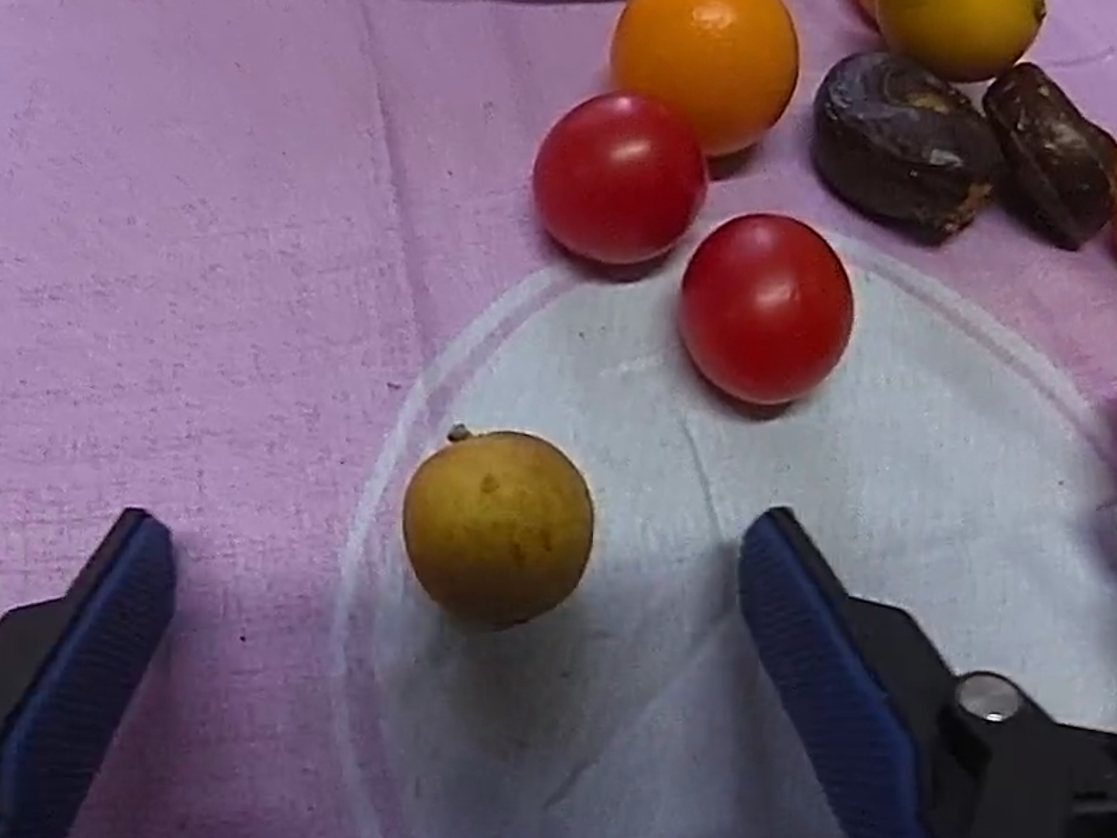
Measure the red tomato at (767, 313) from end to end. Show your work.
Actual span ≈ 3.0 cm
Endpoints: (767, 214), (767, 404)
Span in pixels = 404 - 214 = 190 px
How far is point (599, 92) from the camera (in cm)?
18.2
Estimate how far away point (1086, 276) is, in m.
0.16
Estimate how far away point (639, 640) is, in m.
0.12
